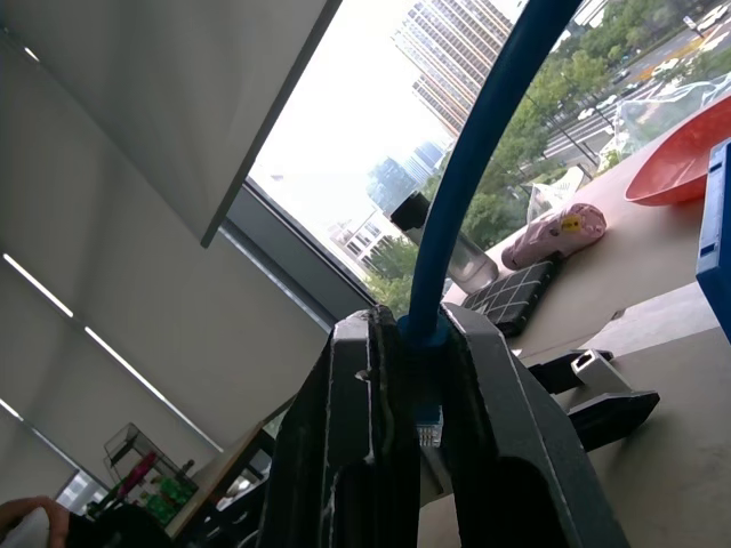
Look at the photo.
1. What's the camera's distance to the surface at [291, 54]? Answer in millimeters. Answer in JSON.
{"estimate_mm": 891}
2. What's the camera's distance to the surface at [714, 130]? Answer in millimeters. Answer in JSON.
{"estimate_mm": 442}
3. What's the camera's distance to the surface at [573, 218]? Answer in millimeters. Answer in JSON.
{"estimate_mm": 504}
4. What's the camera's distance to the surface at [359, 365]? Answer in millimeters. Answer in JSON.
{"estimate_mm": 73}
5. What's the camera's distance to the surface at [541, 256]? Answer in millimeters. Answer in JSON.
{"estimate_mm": 560}
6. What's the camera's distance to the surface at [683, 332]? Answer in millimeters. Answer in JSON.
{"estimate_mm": 293}
